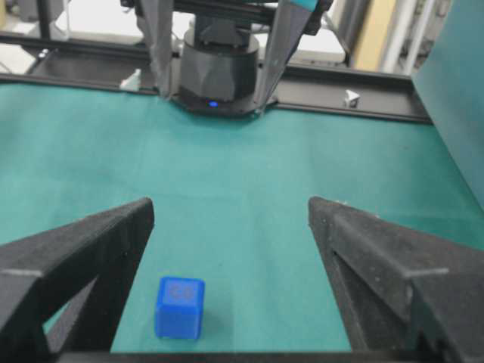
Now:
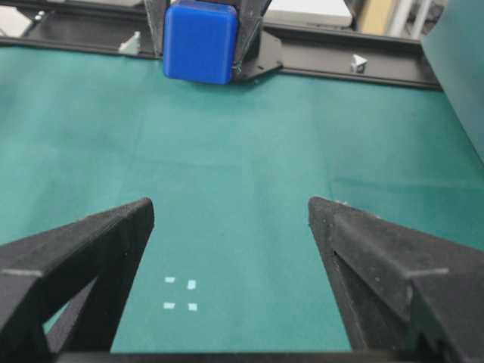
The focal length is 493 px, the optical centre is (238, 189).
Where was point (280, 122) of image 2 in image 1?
[275, 155]
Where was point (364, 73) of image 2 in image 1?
[358, 108]
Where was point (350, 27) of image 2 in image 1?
[344, 63]
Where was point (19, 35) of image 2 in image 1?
[23, 73]
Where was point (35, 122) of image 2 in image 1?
[38, 155]
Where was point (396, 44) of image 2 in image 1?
[388, 80]
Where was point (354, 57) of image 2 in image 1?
[347, 92]
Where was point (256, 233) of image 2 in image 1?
[252, 263]
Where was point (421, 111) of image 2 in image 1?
[412, 144]
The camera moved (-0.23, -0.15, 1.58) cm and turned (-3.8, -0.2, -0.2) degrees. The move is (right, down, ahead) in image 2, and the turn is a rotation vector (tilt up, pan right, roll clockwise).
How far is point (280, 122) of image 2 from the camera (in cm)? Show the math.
Same point in image 1: (275, 155)
Lens distortion: small
Corrected for the turn = (275, 155) rotated by (3.8, 0.2, 0.2) degrees = (277, 122)
Shift in x = 277 - 280 = -3 px, too small to triangulate
Depth by eye: about 65.2 cm
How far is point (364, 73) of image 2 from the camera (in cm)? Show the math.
Same point in image 1: (358, 108)
Lens distortion: small
Corrected for the turn = (358, 108) rotated by (3.8, 0.2, 0.2) degrees = (362, 74)
Shift in x = 362 - 364 = -2 px, too small to triangulate
Depth by eye: about 77.1 cm
